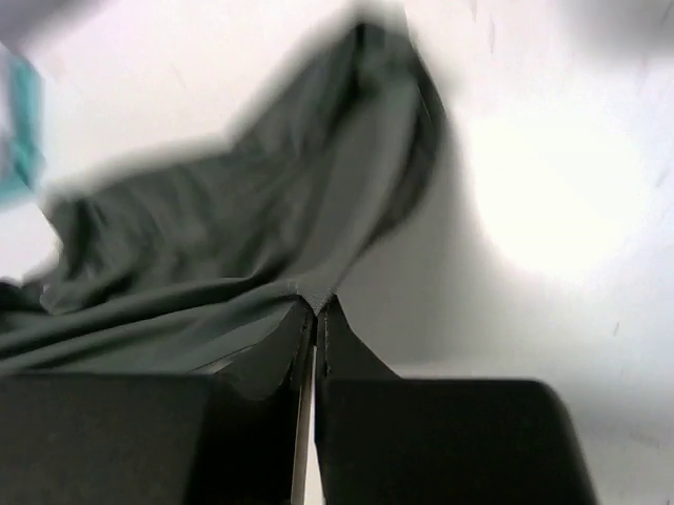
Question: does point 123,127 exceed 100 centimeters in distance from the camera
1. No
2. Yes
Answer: 1.

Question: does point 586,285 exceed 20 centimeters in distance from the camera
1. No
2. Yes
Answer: 2.

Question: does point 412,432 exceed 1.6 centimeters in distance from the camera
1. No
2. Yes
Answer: 2.

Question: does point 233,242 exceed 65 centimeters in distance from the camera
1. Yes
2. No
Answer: 2.

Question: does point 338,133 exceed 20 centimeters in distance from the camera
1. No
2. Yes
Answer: 2.

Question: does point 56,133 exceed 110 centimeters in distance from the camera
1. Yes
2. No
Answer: 2.

